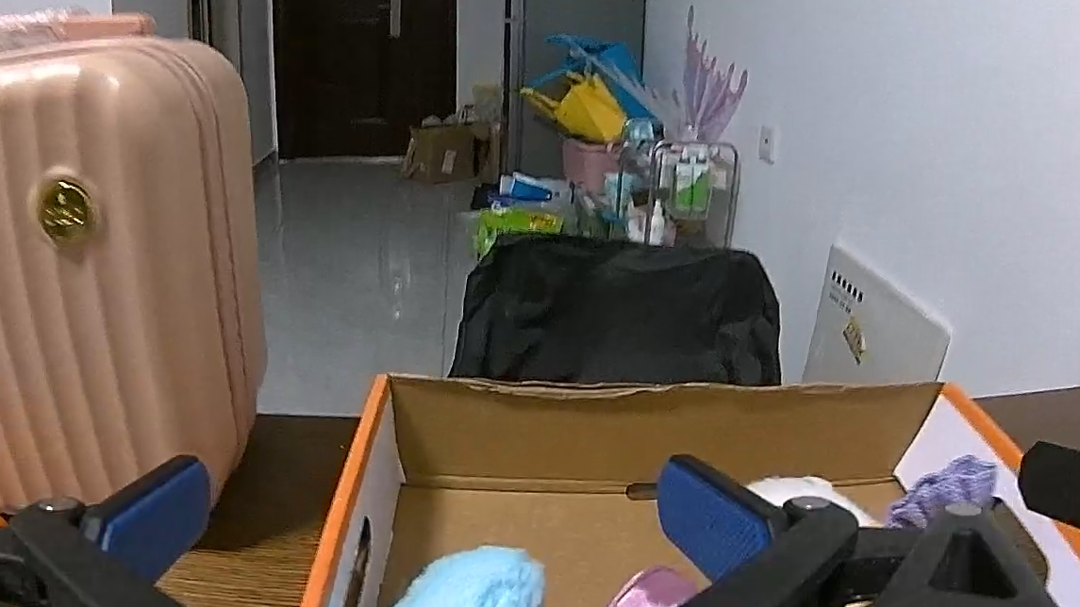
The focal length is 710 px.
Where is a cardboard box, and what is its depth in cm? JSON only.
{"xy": [441, 153], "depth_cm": 397.8}
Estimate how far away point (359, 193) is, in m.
3.856
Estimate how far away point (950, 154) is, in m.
0.882
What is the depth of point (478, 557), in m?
0.227
